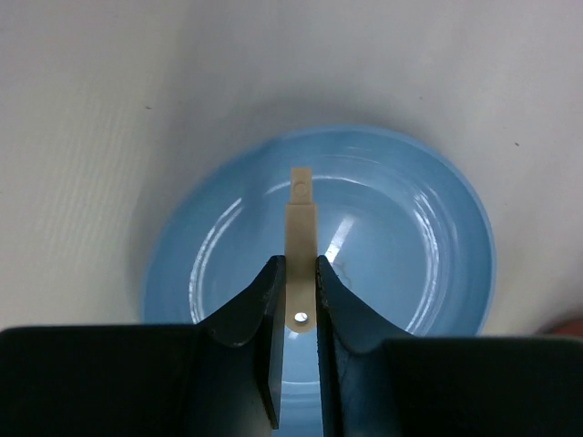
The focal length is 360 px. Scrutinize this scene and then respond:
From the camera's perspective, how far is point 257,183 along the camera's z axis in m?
0.180

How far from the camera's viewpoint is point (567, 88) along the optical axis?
0.209 m

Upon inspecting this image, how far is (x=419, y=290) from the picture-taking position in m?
0.227

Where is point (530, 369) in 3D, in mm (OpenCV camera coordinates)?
(21, 13, 31)

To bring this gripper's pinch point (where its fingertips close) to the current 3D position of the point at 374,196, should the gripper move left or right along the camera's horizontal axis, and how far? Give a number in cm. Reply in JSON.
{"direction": "right", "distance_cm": 4.3}

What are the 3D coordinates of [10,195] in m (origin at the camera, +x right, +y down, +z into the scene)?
(-0.138, -0.012, 0.170)

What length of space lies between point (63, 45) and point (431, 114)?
184 millimetres

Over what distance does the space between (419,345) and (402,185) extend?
17.4cm

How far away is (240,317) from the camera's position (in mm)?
85

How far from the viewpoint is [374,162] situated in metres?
0.188

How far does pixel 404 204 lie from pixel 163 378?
0.188 meters

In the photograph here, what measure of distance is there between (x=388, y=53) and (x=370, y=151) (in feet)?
0.172

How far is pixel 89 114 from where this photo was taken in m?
0.165

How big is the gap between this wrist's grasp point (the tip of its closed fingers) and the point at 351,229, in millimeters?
64

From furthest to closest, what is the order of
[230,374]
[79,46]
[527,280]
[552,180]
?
1. [527,280]
2. [552,180]
3. [79,46]
4. [230,374]

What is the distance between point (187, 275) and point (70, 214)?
0.215 ft

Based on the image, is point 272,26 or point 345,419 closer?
point 345,419

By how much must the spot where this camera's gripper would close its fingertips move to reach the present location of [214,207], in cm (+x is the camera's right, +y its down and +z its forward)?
(-4.1, -2.5, 2.8)

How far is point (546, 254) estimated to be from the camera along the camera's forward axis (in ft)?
0.805

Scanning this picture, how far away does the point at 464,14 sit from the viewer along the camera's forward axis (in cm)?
18.4

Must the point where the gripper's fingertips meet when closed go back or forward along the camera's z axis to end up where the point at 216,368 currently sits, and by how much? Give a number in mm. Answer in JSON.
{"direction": "back", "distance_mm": 103}

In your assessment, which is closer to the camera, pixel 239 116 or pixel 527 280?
pixel 239 116

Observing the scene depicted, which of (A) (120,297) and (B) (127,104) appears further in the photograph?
(A) (120,297)

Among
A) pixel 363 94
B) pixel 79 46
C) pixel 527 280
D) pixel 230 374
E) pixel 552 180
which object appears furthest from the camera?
pixel 527 280

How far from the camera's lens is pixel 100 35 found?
15.6 centimetres

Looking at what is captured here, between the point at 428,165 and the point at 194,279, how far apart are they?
0.138 m

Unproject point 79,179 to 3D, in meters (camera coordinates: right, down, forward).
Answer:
(-0.106, -0.019, 0.173)
